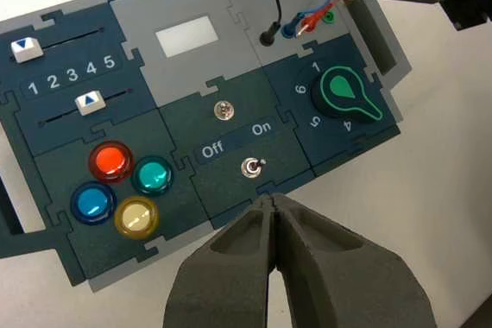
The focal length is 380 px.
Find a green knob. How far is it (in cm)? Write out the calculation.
Pixel: (341, 100)
Opposite edges: (325, 71), (354, 119)
Apparent size = √((354 - 325)² + (119 - 71)²) = 56 px
True size ≈ 5.0 cm
Distance from the camera = focal length × true size / apparent size = 380 × 5.0 / 56 = 33.9 cm
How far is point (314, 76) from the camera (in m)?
0.34
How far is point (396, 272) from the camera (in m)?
0.08
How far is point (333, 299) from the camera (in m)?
0.07
